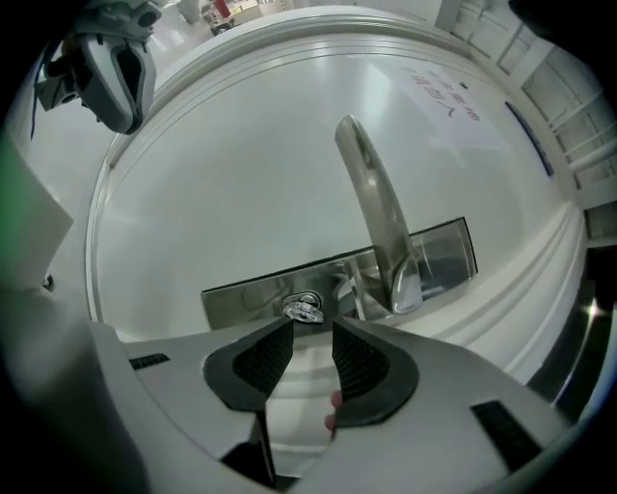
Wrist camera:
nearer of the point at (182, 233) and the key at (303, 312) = key at (303, 312)
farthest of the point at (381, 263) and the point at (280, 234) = point at (280, 234)
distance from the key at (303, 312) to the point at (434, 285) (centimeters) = 13.3
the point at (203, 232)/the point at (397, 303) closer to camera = point at (397, 303)
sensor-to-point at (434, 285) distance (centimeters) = 11.8
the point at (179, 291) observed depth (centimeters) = 16.3
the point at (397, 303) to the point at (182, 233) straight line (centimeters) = 25.9
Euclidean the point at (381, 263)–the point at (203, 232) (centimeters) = 20.3
